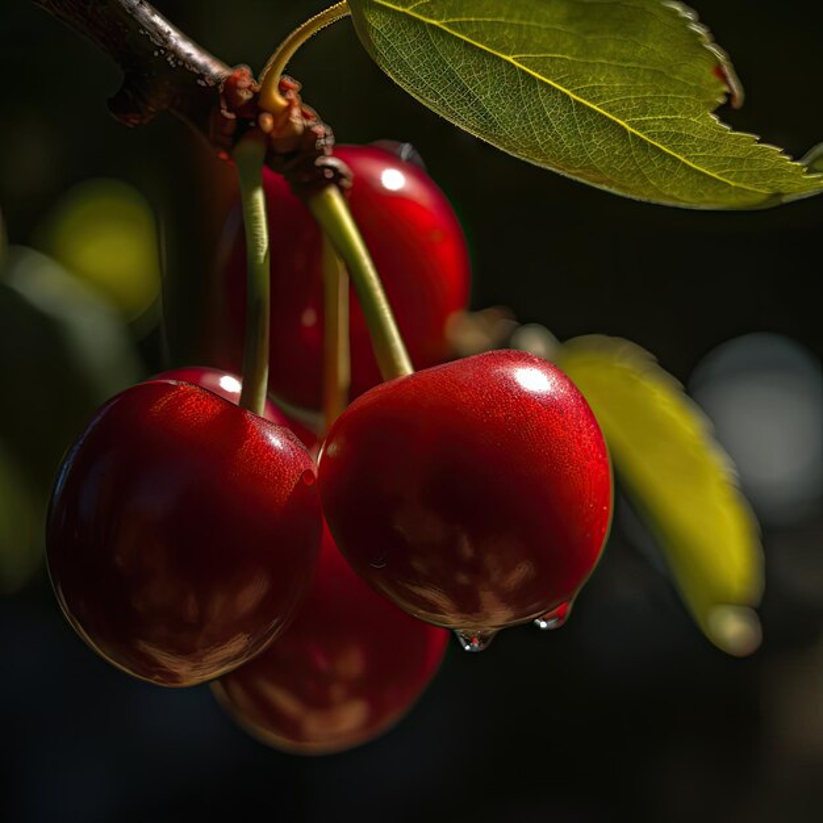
### From where this photo was taken, how far away is the leaf seen at 676,483? No need to be exact.
About 20 cm.

### Could you check which is nearer to the camera, the cherry stem seen at 254,274 or the spot at pixel 21,174?
Pretty sure it's the cherry stem seen at 254,274.

### From where this photo was taken, how far away is the spot at pixel 199,76? No need to be exact.
Maybe 17 cm.

### What's the 3D distance the leaf seen at 676,483 to the cherry seen at 183,531? No need to be exact.
6 cm

